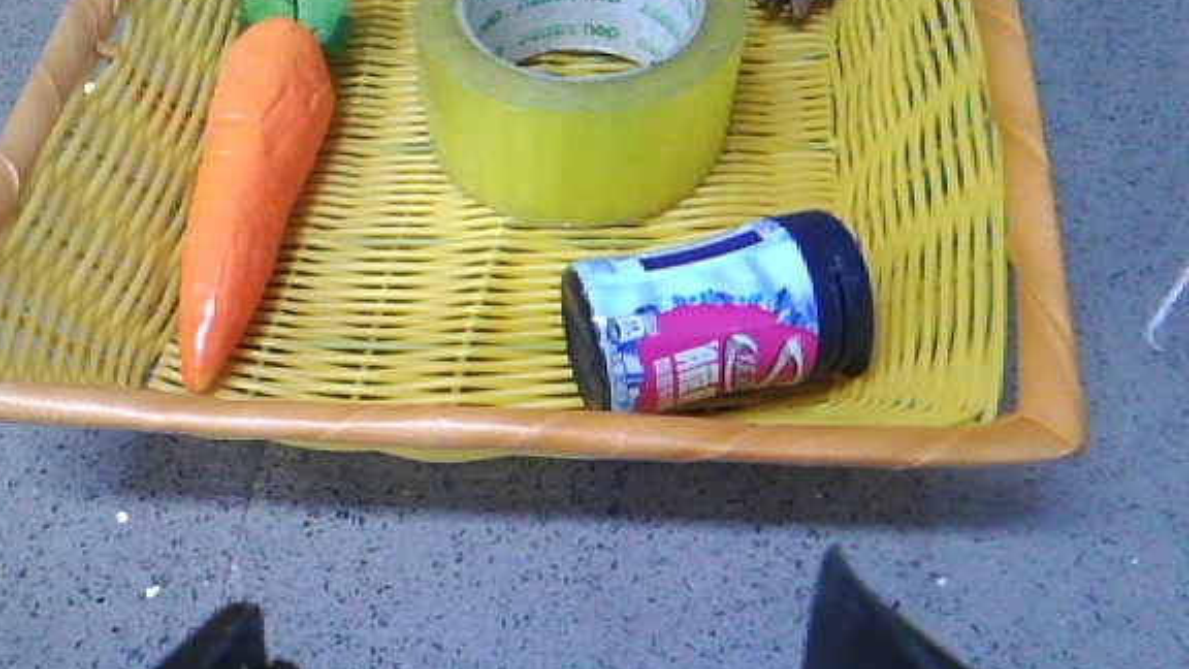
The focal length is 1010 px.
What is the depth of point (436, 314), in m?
0.33
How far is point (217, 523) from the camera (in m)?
0.30
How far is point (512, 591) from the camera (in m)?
0.29
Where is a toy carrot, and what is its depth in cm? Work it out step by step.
Position in the image: (273, 96)
Opposite edges: (205, 140), (311, 167)
Size in pixels = √((311 - 205)² + (167 - 140)²) = 109 px
Physical size ≈ 3.5 cm
Depth = focal length × physical size / size in pixels = 1010 × 3.5 / 109 = 32.4 cm
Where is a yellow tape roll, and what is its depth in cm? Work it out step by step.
Position in the image: (550, 147)
Opposite edges: (420, 72), (735, 72)
Size in pixels = 735 - 420 = 315 px
Physical size ≈ 10.2 cm
Depth = focal length × physical size / size in pixels = 1010 × 10.2 / 315 = 32.7 cm
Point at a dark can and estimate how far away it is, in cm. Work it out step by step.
Position in the image: (756, 306)
Opposite edges: (704, 240), (734, 392)
Size in pixels = √((734 - 704)² + (392 - 240)²) = 155 px
Physical size ≈ 4.3 cm
Depth = focal length × physical size / size in pixels = 1010 × 4.3 / 155 = 28.0 cm
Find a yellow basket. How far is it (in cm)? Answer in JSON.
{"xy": [407, 337], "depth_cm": 32.8}
